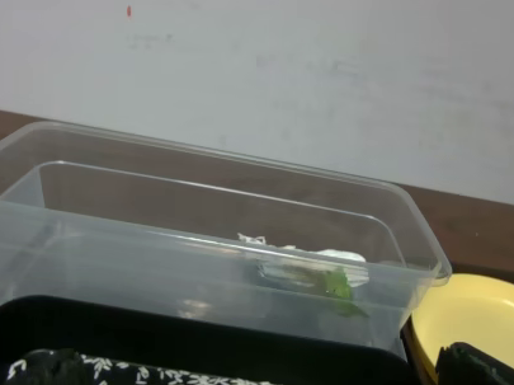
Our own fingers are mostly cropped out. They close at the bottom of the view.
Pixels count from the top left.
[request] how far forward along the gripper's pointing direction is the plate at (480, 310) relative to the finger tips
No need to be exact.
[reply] 238 millimetres
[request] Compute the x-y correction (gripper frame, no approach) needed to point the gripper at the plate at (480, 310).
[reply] right: 207 millimetres, then down: 171 millimetres
